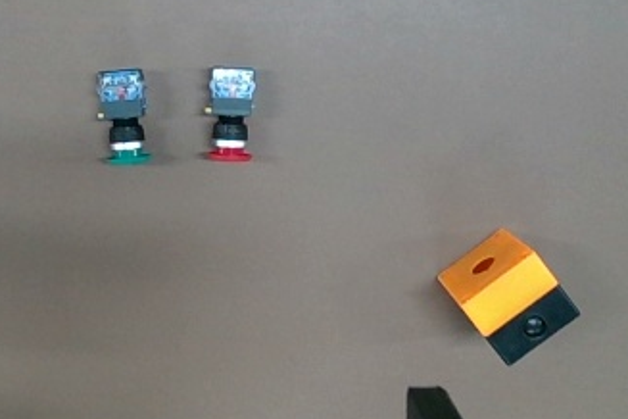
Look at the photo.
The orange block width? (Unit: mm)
70 millimeters
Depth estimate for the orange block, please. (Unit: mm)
578 millimeters
